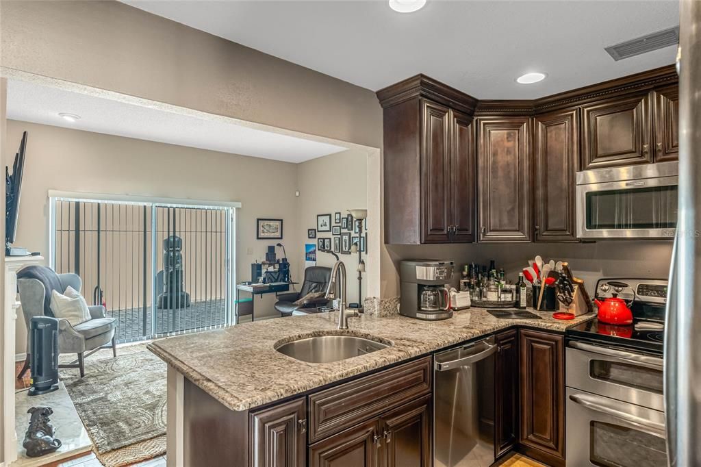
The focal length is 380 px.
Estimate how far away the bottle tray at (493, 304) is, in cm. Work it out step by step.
Opposite edges: (471, 303), (516, 305)
Real size ≈ 36.5 cm
Size in pixels = √((516 - 471)² + (305 - 303)²) = 45 px
Distance from the camera = focal length · real size / size in pixels = 380 · 36.5 / 45 = 308.2 cm
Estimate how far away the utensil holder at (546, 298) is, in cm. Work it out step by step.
Opposite edges: (546, 283), (546, 311)
Real size ≈ 20.8 cm
Size in pixels = 311 - 283 = 28 px
Distance from the camera = focal length · real size / size in pixels = 380 · 20.8 / 28 = 282.3 cm
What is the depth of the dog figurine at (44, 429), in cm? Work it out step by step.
Opposite edges: (41, 406), (41, 456)
Real size ≈ 34.8 cm
Size in pixels = 456 - 406 = 50 px
Distance from the camera = focal length · real size / size in pixels = 380 · 34.8 / 50 = 264.5 cm
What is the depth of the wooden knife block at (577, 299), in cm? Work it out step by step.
Opposite edges: (576, 284), (576, 316)
Real size ≈ 23.0 cm
Size in pixels = 316 - 284 = 32 px
Distance from the camera = focal length · real size / size in pixels = 380 · 23.0 / 32 = 273.1 cm
